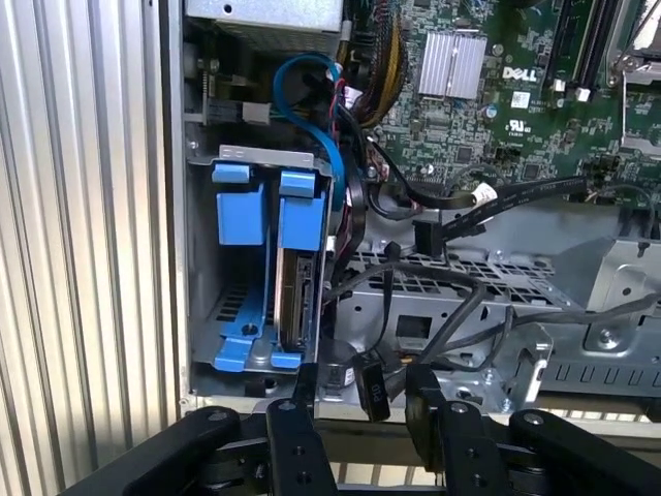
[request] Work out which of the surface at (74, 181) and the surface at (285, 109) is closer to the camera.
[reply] the surface at (285, 109)
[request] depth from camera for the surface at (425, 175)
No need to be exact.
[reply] 33 centimeters
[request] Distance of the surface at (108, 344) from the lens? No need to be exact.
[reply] 40 centimeters
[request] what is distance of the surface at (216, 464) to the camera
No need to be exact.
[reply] 10 centimeters
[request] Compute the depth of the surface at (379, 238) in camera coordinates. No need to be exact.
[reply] 36 centimeters
